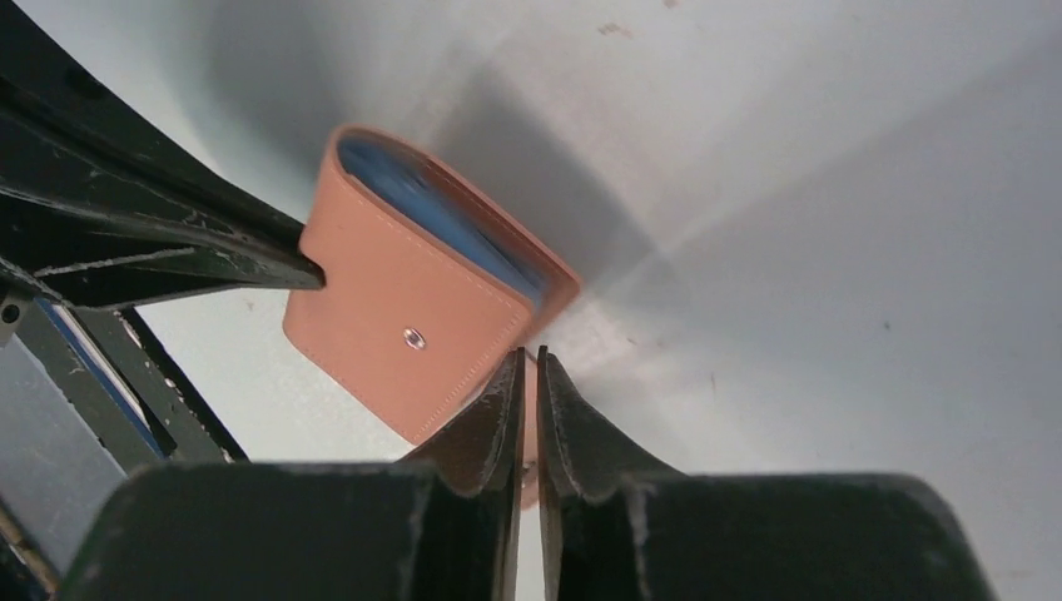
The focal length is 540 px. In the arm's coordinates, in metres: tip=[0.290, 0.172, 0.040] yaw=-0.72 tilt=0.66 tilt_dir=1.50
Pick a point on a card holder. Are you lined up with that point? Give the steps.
Card holder: pixel (415, 319)
Going straight down, the gripper lands at: (570, 321)
Gap right in the image: about -0.040 m
Gap up in the image: about 0.003 m
Image right, in the arm's axes = (cos(yaw), sin(yaw)) = (cos(-0.72), sin(-0.72)) = (0.752, -0.659)
Image up, in the arm's axes = (-sin(yaw), cos(yaw)) = (0.659, 0.752)
Move = gap right * image right + gap up * image up = -0.040 * (0.752, -0.659) + 0.003 * (0.659, 0.752) = (-0.028, 0.029) m
New position = tip + move = (0.290, 0.172) + (-0.028, 0.029) = (0.262, 0.201) m
Distance to move = sqrt((-0.028)^2 + 0.029^2) = 0.040 m
Lined up (within 0.02 m)? 0.040 >= 0.02, so no
